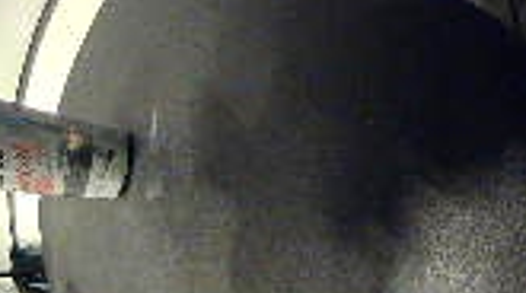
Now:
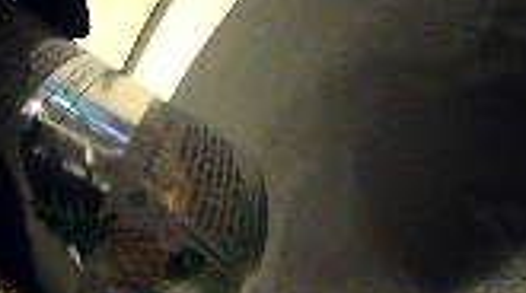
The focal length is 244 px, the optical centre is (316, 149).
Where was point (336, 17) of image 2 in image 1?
[125, 38]
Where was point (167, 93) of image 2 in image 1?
[56, 95]
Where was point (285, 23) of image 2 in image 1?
[110, 38]
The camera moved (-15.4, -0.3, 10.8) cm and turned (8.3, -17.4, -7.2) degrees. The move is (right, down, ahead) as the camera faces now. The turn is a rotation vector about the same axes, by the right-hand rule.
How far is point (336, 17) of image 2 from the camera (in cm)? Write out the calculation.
Same point in image 1: (125, 38)
Lens distortion: too large to triangulate
Depth by eye ≈ 20.2 cm
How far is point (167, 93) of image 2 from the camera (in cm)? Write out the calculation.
Same point in image 1: (56, 95)
Lens distortion: too large to triangulate
Depth by eye ≈ 60.9 cm
